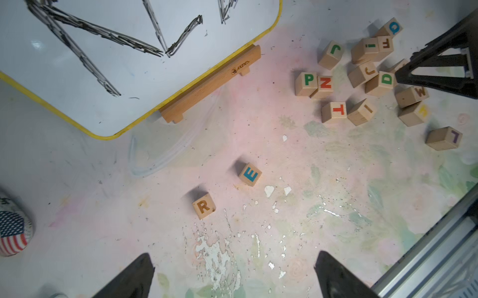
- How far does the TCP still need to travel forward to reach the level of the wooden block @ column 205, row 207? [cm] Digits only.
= 15.1
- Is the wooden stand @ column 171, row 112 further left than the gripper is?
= yes
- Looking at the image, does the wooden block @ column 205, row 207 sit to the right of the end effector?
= no
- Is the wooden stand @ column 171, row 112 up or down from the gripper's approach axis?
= up
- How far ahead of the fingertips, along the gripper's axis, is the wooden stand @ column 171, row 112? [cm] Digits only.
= 20.0
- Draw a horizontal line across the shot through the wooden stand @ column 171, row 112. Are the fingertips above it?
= no
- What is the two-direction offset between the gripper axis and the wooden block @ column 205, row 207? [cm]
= left by 4.7; down by 10.4
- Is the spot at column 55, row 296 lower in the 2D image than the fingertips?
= yes
